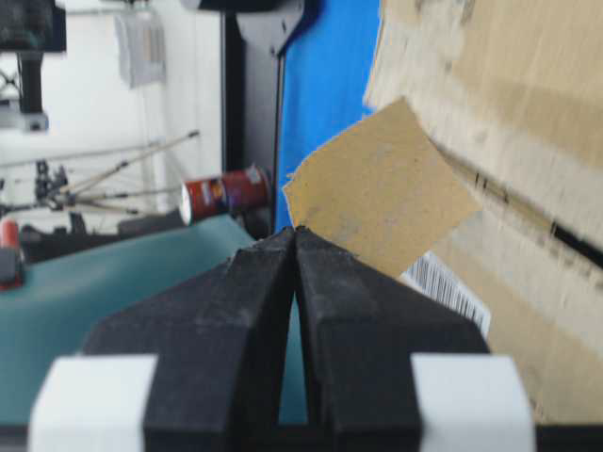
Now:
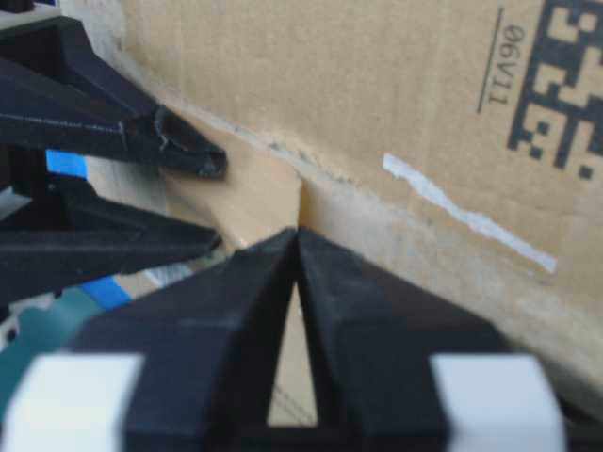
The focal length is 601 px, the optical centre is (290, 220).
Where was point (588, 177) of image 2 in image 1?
out of view
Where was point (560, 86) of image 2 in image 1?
out of view
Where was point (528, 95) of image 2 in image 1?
out of view
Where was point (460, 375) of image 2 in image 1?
on the gripper
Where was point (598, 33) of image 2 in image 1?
out of view
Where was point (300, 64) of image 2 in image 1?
out of view
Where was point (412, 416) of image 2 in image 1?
on the gripper
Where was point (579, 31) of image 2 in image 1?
out of view
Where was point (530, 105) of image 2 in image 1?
out of view
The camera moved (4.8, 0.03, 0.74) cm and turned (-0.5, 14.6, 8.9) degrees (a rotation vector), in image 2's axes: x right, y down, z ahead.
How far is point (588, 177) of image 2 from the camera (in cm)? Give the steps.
Match in image 1: out of view, so can't triangulate
Estimated depth ≈ 9.2 cm
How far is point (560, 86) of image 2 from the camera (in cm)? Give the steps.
Match in image 1: out of view, so can't triangulate
Estimated depth ≈ 9.0 cm
